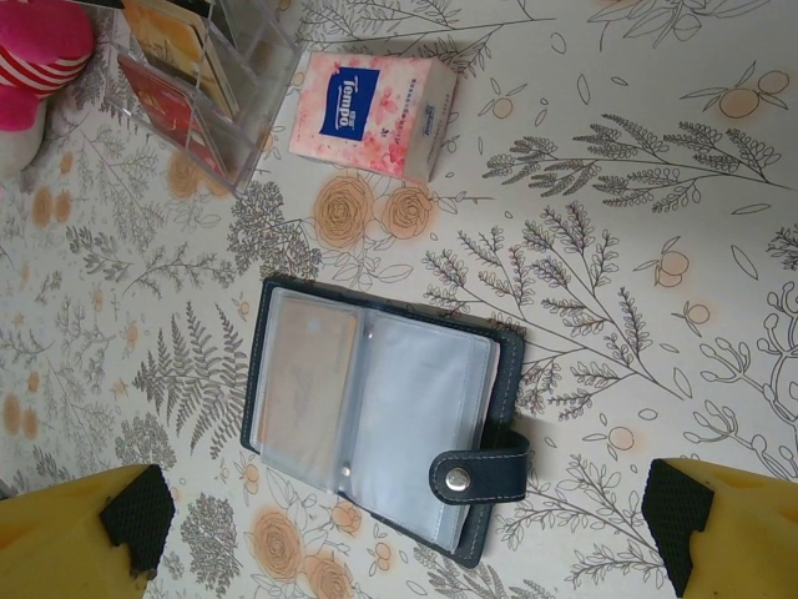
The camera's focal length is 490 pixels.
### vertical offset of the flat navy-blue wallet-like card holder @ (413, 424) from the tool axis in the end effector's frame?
down: 2.9 inches

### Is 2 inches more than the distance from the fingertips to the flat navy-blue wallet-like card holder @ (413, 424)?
nope

